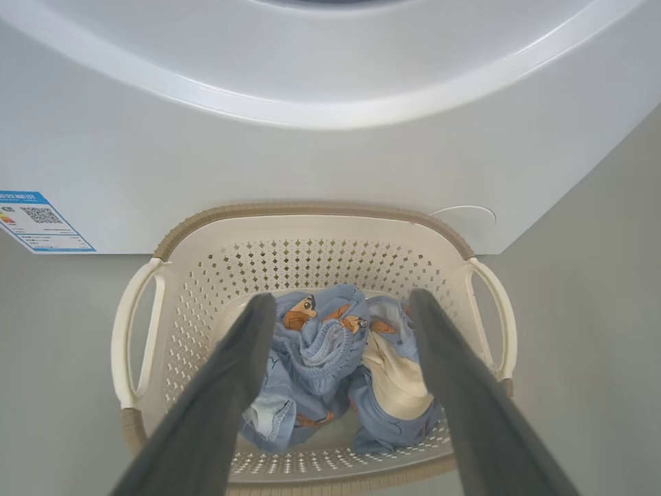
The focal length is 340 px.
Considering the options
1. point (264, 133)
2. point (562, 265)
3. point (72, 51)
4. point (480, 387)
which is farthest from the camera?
point (562, 265)

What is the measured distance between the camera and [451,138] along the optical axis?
269 mm

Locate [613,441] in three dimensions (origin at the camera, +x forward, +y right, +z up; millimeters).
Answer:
(371, 329, -226)

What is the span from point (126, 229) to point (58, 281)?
0.119m

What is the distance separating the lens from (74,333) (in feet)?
1.179

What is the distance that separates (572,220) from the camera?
546 millimetres

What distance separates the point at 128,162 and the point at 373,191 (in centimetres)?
20.4

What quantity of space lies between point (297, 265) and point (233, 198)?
0.350ft

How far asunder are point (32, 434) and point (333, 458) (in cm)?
27.1

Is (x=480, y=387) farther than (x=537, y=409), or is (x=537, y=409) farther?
(x=537, y=409)

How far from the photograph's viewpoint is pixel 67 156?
25.8 centimetres

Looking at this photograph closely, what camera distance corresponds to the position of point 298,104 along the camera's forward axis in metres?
0.248

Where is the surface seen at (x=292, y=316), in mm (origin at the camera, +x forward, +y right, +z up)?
(343, -37, -68)

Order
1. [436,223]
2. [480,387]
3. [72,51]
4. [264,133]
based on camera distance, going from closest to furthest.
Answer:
[480,387] → [72,51] → [264,133] → [436,223]

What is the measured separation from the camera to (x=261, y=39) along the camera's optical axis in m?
0.210

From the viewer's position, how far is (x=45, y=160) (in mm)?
260

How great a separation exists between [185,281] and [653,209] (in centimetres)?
80.2

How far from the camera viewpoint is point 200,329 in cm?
33.1

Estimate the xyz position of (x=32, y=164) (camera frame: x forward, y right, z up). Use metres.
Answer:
(0.263, -0.225, 0.063)

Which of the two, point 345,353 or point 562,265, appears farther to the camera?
point 562,265

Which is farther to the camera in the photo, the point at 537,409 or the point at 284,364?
the point at 537,409

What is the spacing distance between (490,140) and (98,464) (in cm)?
43.8

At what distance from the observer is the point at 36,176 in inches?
10.75
